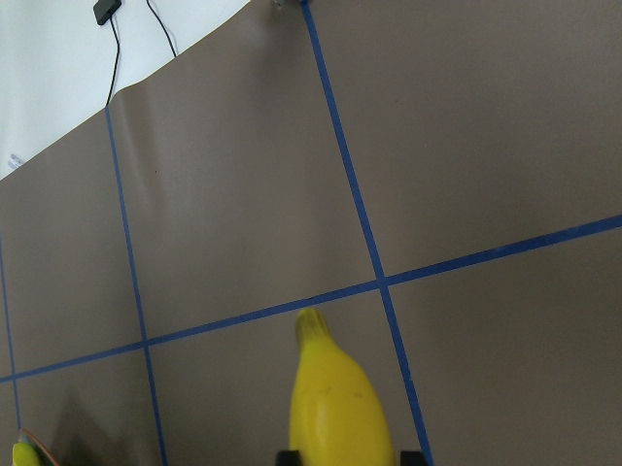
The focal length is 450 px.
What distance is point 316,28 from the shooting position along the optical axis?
0.545 metres

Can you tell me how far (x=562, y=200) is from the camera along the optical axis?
405 mm

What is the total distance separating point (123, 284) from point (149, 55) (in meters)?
0.451

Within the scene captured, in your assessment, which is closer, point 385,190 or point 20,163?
point 385,190

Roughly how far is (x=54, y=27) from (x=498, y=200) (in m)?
1.088

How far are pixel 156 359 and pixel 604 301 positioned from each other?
0.579 m

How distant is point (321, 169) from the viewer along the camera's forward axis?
536 mm

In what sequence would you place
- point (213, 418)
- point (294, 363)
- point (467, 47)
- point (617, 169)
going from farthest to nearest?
point (213, 418)
point (294, 363)
point (467, 47)
point (617, 169)

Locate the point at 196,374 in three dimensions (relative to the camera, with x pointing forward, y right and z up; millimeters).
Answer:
(630, -161, -201)

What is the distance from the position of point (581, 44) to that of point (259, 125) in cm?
36.3

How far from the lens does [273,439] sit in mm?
559

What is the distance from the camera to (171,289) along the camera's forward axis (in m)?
0.662

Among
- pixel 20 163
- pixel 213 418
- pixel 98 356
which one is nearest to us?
pixel 213 418

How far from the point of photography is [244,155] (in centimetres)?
59.8

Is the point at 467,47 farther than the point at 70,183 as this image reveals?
No

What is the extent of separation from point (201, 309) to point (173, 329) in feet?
0.214

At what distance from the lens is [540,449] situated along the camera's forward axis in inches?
16.05

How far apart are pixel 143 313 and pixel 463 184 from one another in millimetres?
508

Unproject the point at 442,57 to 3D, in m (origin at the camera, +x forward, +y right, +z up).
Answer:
(0.465, 0.136, 0.180)

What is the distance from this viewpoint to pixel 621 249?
1.250ft

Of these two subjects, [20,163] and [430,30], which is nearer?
[430,30]

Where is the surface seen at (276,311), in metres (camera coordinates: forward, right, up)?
(0.564, -0.044, -0.100)

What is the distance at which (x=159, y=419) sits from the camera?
2.186ft
